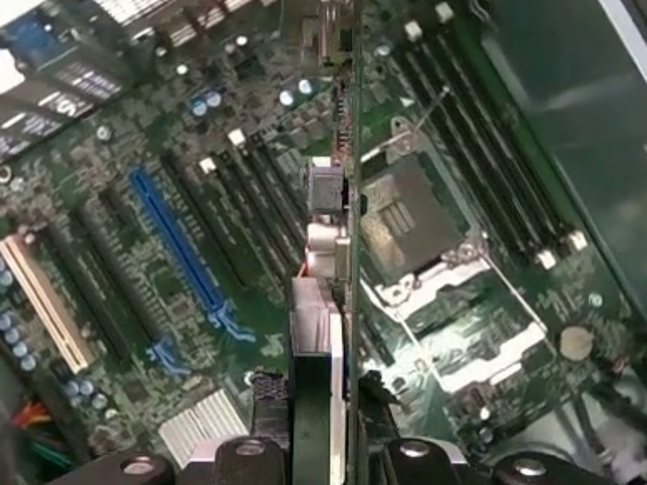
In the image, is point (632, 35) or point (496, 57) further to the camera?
point (496, 57)

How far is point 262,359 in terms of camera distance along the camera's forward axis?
1.255 ft

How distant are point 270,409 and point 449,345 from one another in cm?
26.4

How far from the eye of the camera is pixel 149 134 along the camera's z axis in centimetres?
36.9

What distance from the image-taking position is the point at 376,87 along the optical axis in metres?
0.369

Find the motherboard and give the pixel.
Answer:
[175, 207]

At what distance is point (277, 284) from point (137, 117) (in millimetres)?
125

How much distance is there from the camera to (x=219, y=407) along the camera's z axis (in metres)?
0.378

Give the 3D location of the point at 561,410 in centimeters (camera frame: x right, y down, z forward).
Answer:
(14.0, 9.9, 40.3)

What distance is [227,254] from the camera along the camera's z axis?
36.9 centimetres

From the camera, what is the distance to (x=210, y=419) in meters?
0.378

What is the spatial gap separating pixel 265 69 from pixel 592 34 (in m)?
0.181

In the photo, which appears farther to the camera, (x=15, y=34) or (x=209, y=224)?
(x=209, y=224)

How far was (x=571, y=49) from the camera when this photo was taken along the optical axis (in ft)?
0.916

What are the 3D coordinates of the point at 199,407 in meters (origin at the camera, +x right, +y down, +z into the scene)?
(-0.071, 0.094, 0.378)

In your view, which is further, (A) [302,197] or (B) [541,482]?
(A) [302,197]

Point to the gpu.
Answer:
[327, 207]

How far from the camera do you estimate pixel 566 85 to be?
1.007 feet

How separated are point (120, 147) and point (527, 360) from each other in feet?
0.868
